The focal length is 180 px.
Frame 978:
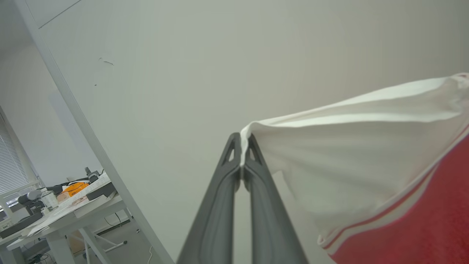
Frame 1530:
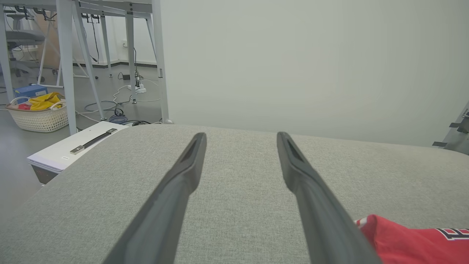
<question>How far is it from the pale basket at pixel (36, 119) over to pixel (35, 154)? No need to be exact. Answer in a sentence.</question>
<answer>From the pale basket at pixel (36, 119) to pixel (35, 154) it is 563 mm.</answer>
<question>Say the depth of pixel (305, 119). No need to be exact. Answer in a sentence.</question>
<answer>The distance from the camera to pixel (305, 119) is 699 mm.</answer>
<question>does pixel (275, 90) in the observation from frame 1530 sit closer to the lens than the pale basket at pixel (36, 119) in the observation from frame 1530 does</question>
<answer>yes</answer>
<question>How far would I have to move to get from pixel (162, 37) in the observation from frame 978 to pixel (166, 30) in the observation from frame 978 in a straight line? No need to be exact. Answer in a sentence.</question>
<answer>The direct distance between pixel (162, 37) in the observation from frame 978 and pixel (166, 30) in the observation from frame 978 works out to 15 mm.</answer>
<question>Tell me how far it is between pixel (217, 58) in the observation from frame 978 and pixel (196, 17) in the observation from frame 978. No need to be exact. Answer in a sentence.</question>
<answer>Pixel (196, 17) in the observation from frame 978 lies at a distance from pixel (217, 58) in the observation from frame 978 of about 85 mm.</answer>
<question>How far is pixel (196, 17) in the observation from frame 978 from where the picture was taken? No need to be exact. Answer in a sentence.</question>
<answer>The camera sees pixel (196, 17) in the observation from frame 978 at a depth of 304 mm.</answer>
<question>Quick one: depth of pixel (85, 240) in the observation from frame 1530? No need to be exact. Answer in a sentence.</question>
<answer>Pixel (85, 240) in the observation from frame 1530 appears at a camera distance of 208 mm.</answer>
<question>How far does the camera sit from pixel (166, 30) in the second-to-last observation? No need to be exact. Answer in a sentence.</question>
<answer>The camera sees pixel (166, 30) in the second-to-last observation at a depth of 292 mm.</answer>
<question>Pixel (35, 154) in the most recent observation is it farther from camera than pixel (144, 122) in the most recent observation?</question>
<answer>no</answer>
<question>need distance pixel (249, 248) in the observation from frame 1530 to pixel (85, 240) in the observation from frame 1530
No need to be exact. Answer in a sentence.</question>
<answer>distance from pixel (249, 248) in the observation from frame 1530 to pixel (85, 240) in the observation from frame 1530 is roughly 200 mm</answer>
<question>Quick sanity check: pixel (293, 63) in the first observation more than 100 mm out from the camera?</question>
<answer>yes</answer>
